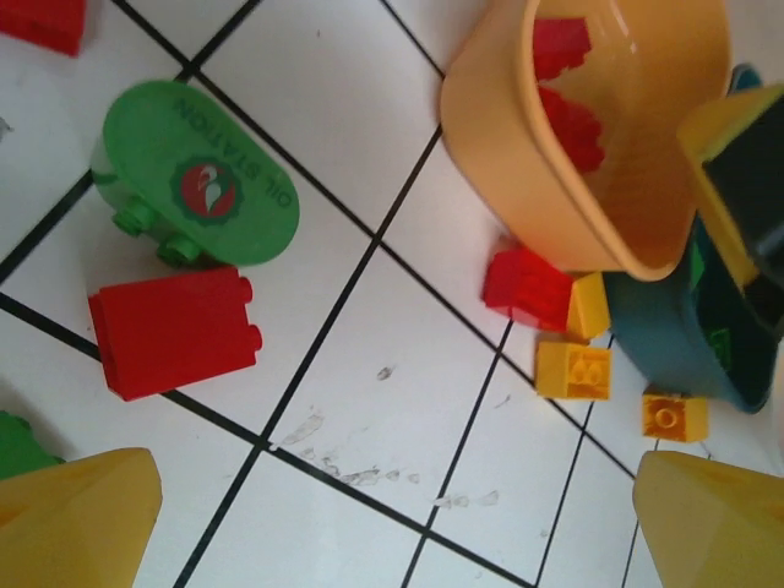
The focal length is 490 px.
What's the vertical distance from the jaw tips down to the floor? The tips are 103 millimeters up.
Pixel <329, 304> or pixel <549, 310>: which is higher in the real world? Pixel <549, 310> is higher.
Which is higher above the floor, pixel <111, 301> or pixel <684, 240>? Pixel <684, 240> is higher.
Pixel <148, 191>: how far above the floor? It's 31 millimeters up.
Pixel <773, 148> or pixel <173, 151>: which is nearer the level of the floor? It's pixel <173, 151>.
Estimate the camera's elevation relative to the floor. The camera is at 179 millimeters.
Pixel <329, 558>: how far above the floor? It's 0 millimeters up.
